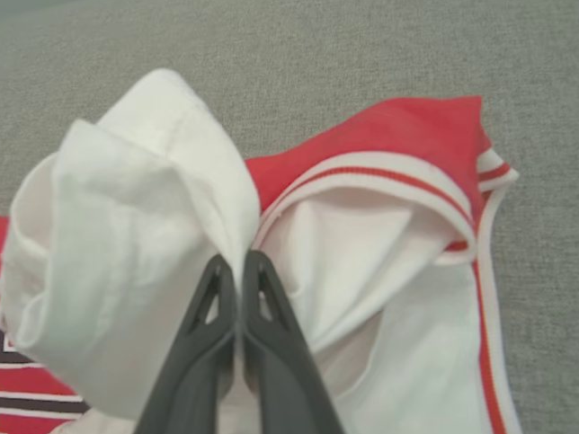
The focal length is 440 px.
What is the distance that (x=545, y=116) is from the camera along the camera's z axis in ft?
0.633

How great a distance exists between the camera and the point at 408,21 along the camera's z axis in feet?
0.795

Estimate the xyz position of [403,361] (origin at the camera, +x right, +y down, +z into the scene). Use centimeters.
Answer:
(3.3, 4.3, 13.7)

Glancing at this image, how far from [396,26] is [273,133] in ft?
0.301

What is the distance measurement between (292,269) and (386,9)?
19.6 centimetres

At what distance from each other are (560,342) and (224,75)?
0.619 ft

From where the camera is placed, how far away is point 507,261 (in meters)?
0.161

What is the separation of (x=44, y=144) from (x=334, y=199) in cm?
19.0

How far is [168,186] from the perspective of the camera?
98 millimetres

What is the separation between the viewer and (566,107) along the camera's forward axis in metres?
0.194

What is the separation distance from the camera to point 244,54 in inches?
9.74

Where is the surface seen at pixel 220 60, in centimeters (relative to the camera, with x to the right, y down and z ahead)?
(-3.8, -8.8, 24.8)

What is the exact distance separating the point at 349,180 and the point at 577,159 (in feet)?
0.367

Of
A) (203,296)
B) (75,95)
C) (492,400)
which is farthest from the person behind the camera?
(75,95)

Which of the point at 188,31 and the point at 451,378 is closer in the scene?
the point at 451,378

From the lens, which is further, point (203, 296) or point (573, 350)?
point (573, 350)

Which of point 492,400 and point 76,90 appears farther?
point 76,90

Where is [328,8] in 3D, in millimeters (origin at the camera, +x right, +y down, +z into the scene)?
(22, -119, 263)

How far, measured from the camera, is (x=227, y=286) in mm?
91

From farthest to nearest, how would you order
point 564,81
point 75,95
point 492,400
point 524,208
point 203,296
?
1. point 75,95
2. point 564,81
3. point 524,208
4. point 492,400
5. point 203,296

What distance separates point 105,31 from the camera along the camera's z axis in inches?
11.68

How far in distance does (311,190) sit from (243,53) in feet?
0.525

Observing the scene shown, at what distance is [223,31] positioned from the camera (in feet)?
0.873
